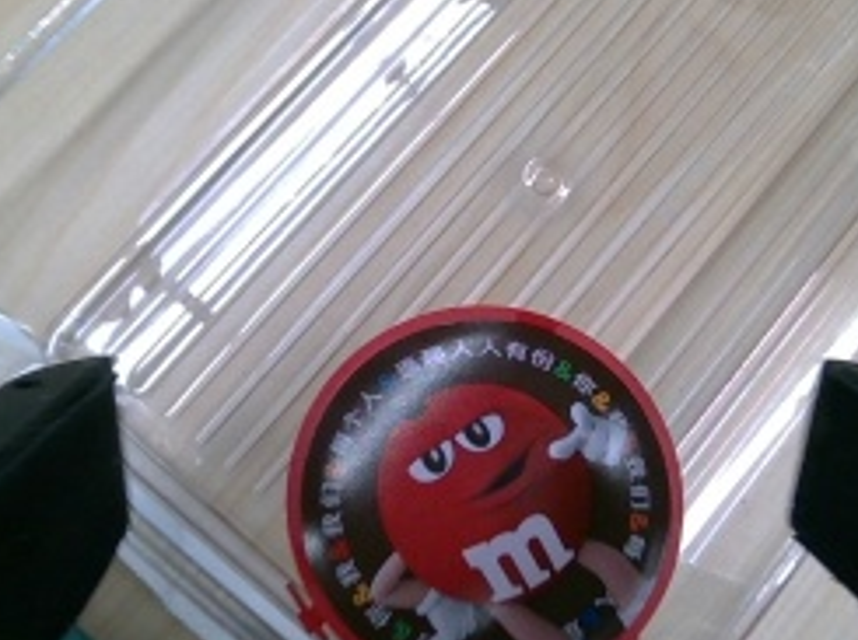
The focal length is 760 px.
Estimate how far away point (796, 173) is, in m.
0.218
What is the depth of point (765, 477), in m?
0.205
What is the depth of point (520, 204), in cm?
21.5
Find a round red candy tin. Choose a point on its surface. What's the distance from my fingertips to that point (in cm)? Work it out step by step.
Where the fingertips would meet: pixel (474, 405), depth ≈ 11.2 cm
Round red candy tin: pixel (485, 477), depth ≈ 10.5 cm
Ahead = object depth - fingertip depth = 10.5 - 11.2 = -0.7 cm
Right of the fingertips ≈ 0.1 cm
Down from the fingertips ≈ 1.0 cm
Total distance = √(ahead² + right² + down²) = √((-0.7)² + 0.1² + 1.0²) = 1.2 cm
